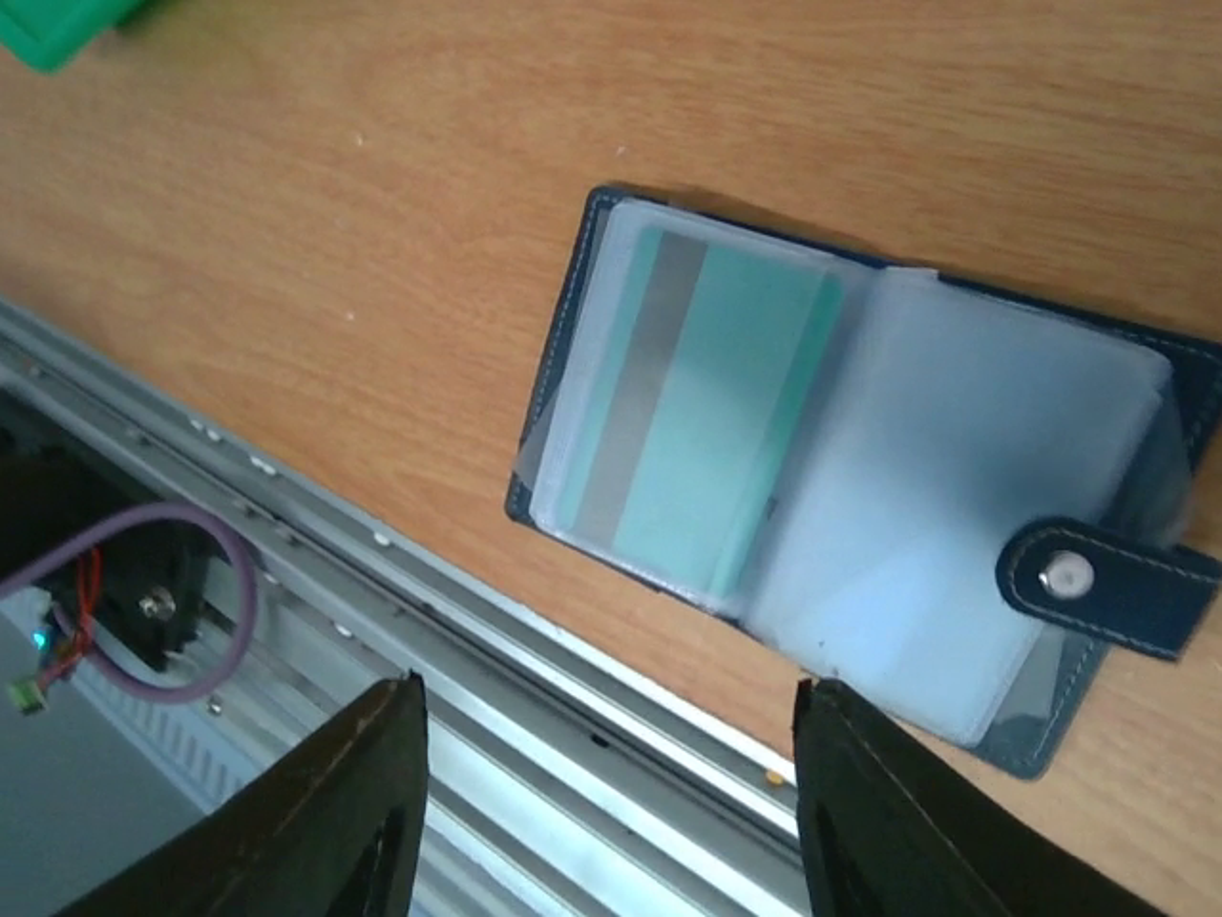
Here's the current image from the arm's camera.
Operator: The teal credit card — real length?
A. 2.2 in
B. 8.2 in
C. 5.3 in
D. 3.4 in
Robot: D
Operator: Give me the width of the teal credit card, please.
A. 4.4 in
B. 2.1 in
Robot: B
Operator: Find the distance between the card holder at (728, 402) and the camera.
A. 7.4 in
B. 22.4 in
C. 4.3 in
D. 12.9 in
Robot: A
